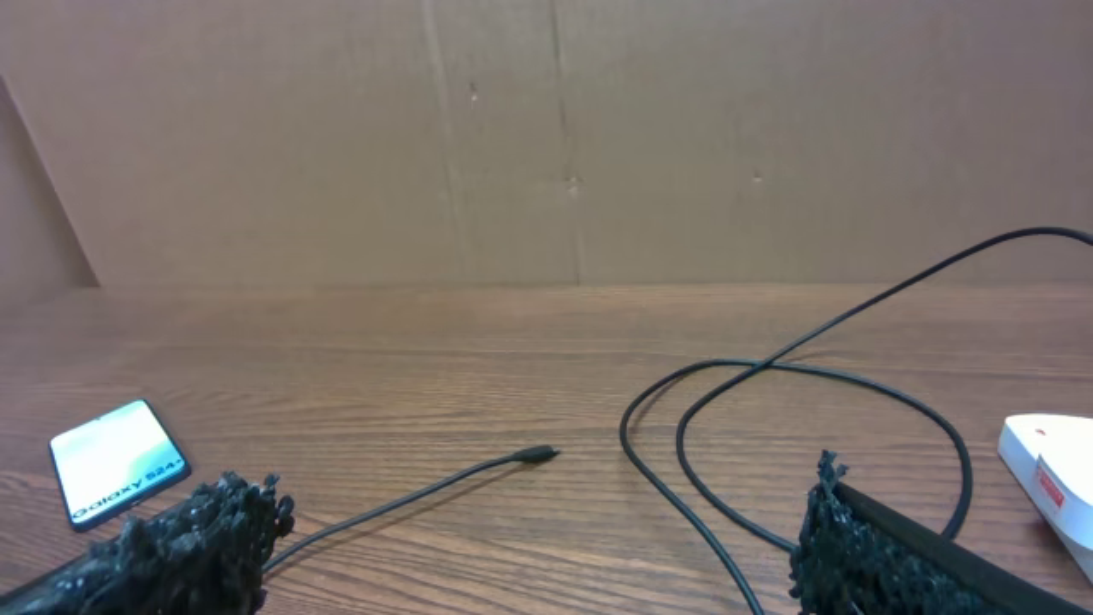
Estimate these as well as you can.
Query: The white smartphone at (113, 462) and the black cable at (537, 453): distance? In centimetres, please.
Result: 34.3 cm
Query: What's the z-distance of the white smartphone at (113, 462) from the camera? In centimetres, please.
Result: 43.8 cm
